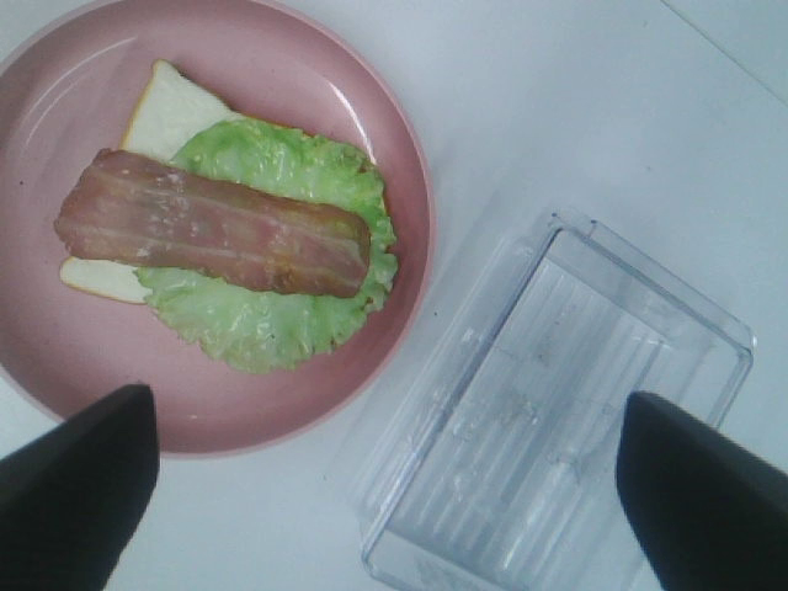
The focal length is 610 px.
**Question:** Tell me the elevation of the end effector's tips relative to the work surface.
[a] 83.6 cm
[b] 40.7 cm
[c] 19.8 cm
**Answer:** [c]

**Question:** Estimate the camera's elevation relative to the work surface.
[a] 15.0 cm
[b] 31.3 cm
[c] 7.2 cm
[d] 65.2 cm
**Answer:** [b]

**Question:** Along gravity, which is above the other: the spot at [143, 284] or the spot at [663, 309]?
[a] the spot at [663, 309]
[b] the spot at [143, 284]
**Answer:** [b]

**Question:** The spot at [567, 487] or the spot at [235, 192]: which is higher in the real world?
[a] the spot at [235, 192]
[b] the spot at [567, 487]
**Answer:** [a]

